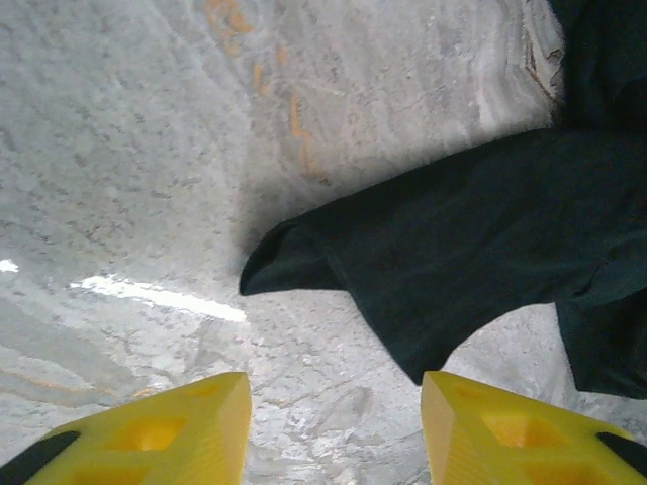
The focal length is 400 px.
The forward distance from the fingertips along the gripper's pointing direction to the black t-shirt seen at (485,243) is 0.11 m.
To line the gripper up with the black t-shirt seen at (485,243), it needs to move 0.07 m right.
